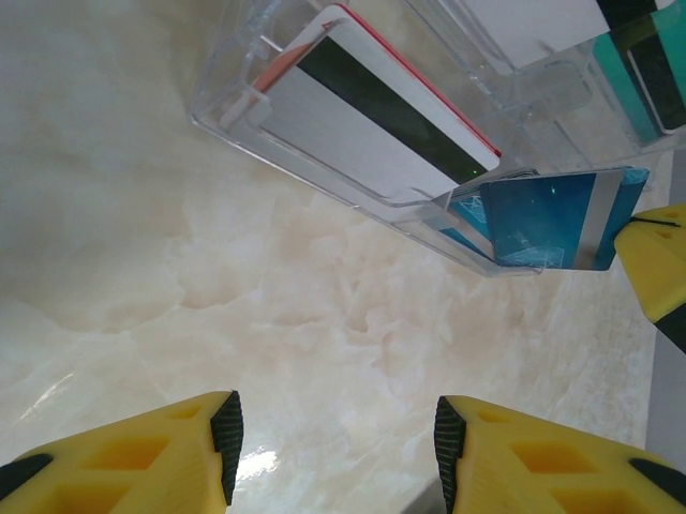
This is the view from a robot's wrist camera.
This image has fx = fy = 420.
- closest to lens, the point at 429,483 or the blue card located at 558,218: the blue card located at 558,218
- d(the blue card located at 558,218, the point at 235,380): 15.3 cm
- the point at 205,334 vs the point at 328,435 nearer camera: the point at 205,334
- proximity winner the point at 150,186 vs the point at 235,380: the point at 150,186
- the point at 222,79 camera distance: 14.0 cm
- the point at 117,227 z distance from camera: 12.3 cm
